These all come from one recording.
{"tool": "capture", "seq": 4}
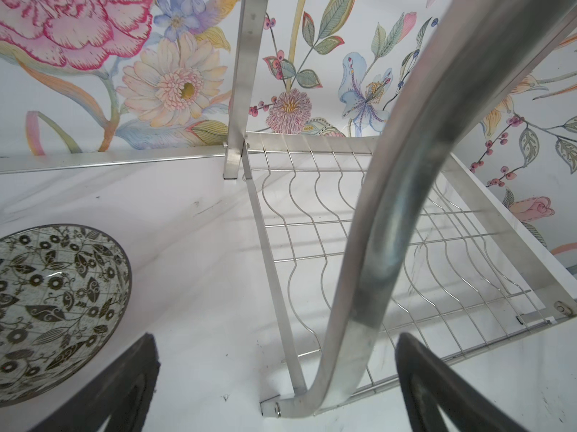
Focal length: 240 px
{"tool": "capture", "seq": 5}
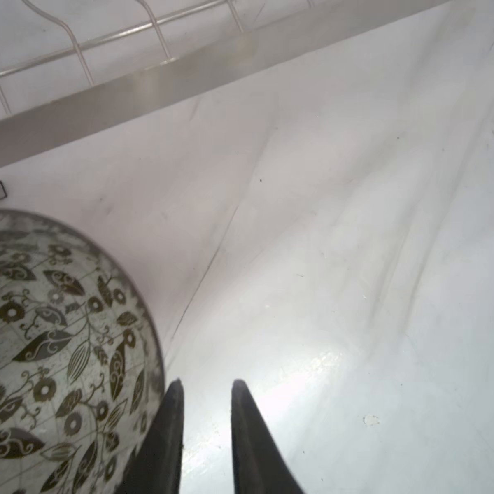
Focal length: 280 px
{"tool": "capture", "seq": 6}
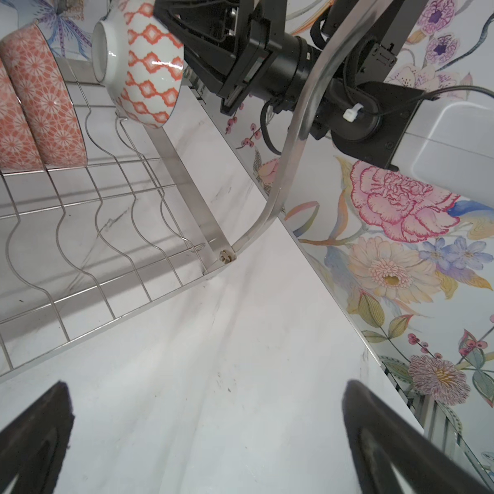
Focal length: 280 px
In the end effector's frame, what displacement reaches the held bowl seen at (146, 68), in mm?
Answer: Left by 51 millimeters, then up by 104 millimeters, then forward by 218 millimeters
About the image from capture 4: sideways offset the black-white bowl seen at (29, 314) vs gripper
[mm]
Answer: Left by 204 millimeters
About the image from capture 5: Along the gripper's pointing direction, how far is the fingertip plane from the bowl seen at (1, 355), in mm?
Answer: 39 millimeters
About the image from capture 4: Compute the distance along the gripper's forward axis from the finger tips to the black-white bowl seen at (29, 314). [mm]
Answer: 84 millimeters
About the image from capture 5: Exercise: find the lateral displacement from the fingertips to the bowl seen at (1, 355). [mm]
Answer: Left by 102 millimeters
